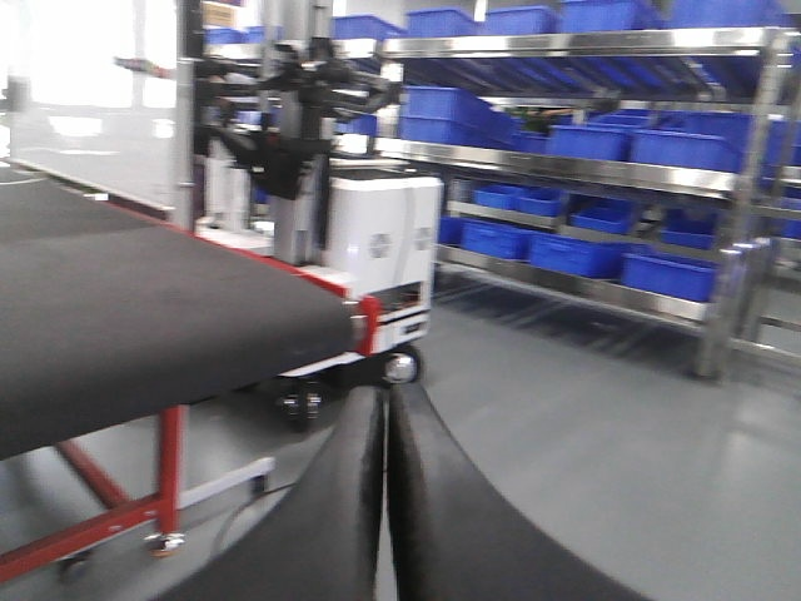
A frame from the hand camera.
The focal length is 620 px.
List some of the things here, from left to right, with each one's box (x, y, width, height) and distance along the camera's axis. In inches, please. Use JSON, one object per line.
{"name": "blue plastic bin", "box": [399, 116, 90, 32], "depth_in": 135.7}
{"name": "blue plastic bin", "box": [462, 220, 71, 40], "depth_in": 131.4}
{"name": "blue plastic bin", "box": [529, 233, 103, 46], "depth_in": 121.5}
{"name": "blue plastic bin", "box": [547, 125, 84, 35], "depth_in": 113.8}
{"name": "blue plastic bin", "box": [622, 252, 95, 50], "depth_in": 107.5}
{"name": "blue plastic bin", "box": [631, 130, 111, 42], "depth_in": 103.1}

